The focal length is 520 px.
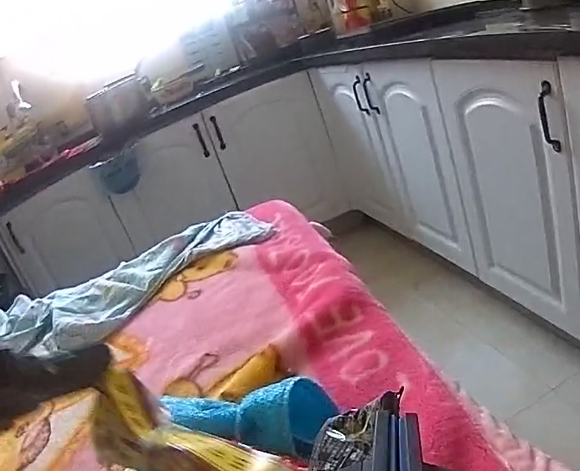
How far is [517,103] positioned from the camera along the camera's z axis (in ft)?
2.81

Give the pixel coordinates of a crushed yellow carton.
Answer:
[164, 455]

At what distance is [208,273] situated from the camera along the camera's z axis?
72.3 cm

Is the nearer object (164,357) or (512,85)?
(164,357)

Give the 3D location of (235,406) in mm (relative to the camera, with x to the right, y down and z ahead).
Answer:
(-45, 128, 376)

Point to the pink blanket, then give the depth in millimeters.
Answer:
[424,389], 358 millimeters

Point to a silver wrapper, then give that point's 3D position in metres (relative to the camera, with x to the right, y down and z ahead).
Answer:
[349,425], at (0.015, 0.050, 0.130)

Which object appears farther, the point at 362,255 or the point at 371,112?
the point at 362,255

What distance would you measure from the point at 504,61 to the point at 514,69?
27mm

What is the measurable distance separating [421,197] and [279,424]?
1.20m

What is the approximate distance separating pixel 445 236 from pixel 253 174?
78.6 cm

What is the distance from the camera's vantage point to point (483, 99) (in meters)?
0.95

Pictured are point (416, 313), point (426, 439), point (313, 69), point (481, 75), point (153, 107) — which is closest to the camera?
point (426, 439)

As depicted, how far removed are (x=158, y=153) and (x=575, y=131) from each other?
4.573 feet

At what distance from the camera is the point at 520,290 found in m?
1.12

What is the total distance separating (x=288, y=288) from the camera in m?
0.59

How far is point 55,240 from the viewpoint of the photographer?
1.74 m

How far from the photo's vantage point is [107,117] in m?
1.76

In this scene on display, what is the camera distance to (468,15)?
141.6 centimetres

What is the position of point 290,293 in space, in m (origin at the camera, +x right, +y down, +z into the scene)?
(0.000, 0.065, 0.579)
